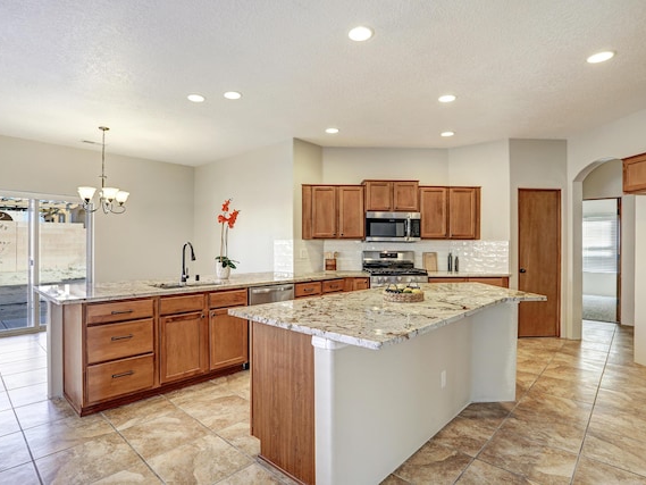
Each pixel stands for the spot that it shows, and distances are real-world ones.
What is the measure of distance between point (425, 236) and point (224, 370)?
3199 mm

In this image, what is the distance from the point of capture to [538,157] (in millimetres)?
5146

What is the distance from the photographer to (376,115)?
4.13 m

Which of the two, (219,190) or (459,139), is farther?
(219,190)

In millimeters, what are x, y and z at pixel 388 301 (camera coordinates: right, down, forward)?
(455, 410, 2595)

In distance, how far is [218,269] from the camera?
4.00m

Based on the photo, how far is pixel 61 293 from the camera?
2917 millimetres

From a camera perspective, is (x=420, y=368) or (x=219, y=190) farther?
(x=219, y=190)

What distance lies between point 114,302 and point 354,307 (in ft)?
6.29

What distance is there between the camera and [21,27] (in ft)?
7.82

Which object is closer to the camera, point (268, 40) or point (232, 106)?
point (268, 40)

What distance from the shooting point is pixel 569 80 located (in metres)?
3.30

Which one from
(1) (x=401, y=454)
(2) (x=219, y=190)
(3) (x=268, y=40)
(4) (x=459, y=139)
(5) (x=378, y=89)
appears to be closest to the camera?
(1) (x=401, y=454)

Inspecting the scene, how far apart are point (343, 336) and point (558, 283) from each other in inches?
187

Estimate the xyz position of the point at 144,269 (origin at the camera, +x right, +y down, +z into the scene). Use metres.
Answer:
(-3.02, 0.46, 6.19)

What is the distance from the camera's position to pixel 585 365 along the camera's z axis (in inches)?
157

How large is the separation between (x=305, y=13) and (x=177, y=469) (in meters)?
2.82

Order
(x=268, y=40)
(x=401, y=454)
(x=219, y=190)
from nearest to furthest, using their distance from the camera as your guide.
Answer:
(x=401, y=454), (x=268, y=40), (x=219, y=190)

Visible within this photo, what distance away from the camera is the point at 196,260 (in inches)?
259

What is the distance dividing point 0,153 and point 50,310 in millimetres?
3159

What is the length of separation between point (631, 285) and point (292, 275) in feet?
17.4

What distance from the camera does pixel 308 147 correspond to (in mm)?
5261

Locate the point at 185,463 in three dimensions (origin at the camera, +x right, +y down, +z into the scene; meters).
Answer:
(-0.81, 1.30, 2.16)
